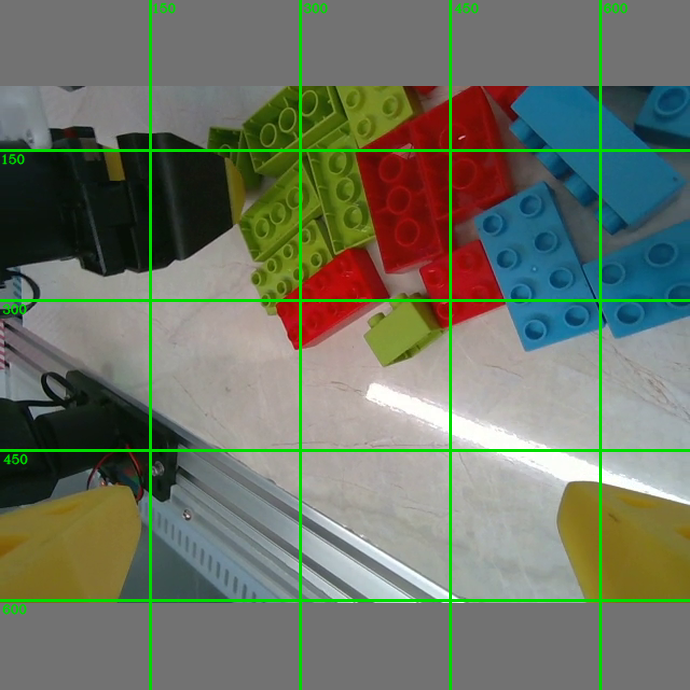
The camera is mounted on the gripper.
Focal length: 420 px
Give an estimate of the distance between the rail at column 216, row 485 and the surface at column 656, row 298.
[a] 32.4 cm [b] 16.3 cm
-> a
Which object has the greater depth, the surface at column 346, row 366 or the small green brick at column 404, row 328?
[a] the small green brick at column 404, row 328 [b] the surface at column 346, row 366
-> b
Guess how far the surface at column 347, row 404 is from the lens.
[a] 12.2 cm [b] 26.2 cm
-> b
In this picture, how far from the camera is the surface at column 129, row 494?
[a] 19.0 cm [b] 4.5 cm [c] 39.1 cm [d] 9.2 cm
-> d
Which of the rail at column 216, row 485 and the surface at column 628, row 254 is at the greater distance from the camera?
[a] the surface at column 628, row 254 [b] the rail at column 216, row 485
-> b
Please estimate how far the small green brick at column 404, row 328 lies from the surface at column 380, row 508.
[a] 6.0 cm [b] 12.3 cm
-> b
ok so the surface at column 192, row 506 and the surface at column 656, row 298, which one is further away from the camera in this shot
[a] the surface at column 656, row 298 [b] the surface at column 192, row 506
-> b
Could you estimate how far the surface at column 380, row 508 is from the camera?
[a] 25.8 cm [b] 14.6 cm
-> a
